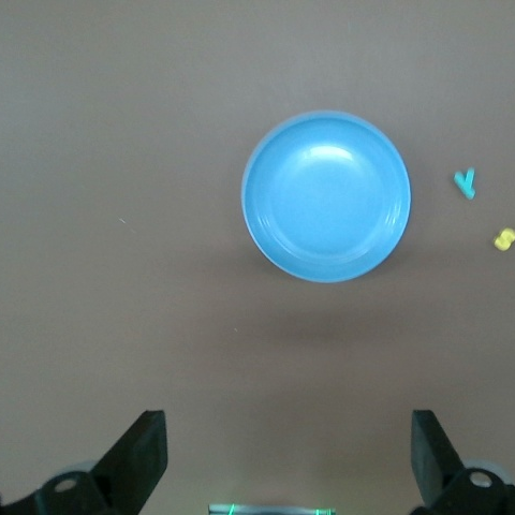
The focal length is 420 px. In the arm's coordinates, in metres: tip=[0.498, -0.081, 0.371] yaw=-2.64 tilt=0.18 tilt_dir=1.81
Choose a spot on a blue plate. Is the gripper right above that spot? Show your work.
Blue plate: pixel (326, 190)
Spot straight below the gripper: (321, 234)
Error right in the image ≈ 0.007 m
Error up in the image ≈ 0.053 m
Image right, in the arm's axes = (cos(yaw), sin(yaw)) = (cos(-2.64), sin(-2.64)) = (-0.877, -0.481)
Image up, in the arm's axes = (-sin(yaw), cos(yaw)) = (0.481, -0.877)
Move = error right × image right + error up × image up = 0.007 × (-0.877, -0.481) + 0.053 × (0.481, -0.877) = (0.019, -0.050) m
Target = tip + move = (0.498, -0.081) + (0.019, -0.050) = (0.517, -0.131) m
Distance to move = √(0.019² + (-0.050)²) = 0.053 m
Lined up (within 0.02 m)? 0.053 ≥ 0.02, so no
